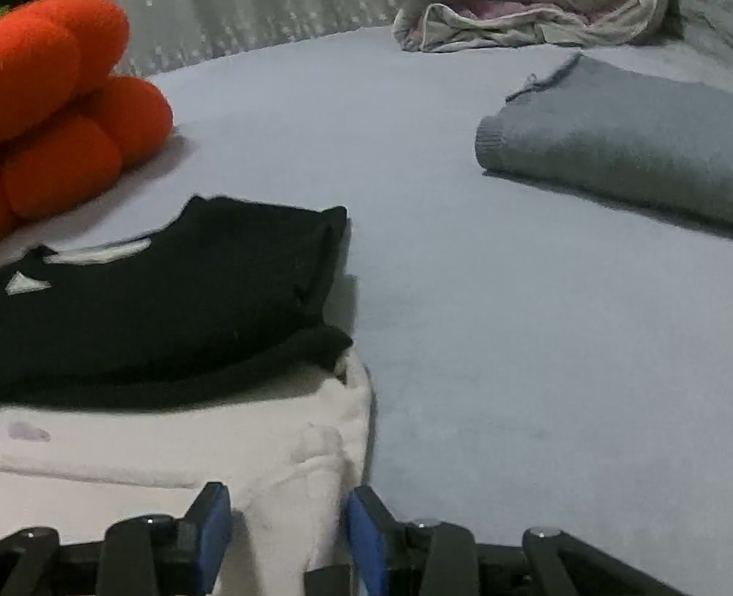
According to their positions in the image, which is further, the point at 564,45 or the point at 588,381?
the point at 564,45

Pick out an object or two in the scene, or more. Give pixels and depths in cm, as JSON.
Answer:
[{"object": "orange pumpkin plush", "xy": [3, 112], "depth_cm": 39.6}, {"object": "cream garment", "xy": [62, 465], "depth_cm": 17.3}, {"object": "folded grey garment", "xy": [627, 149], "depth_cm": 29.8}, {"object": "folded black garment", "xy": [106, 325], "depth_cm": 25.8}]

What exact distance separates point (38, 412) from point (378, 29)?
1289 millimetres

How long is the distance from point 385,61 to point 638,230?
65.0 centimetres

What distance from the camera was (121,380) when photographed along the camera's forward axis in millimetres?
222

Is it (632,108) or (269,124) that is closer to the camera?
(632,108)

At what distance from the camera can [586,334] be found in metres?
0.224

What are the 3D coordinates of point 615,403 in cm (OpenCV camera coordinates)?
(9.5, 3.6, 18.9)

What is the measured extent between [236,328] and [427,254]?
0.402 ft

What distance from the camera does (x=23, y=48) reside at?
14.94 inches

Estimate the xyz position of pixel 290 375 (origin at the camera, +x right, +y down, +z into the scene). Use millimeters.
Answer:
(-31, 31, 221)

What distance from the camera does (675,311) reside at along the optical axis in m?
0.227

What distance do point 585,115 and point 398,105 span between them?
28.0cm

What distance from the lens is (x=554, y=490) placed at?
16.2 centimetres

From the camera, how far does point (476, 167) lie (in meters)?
0.392

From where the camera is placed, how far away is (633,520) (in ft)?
0.482

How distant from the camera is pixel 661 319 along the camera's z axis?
22.5 centimetres
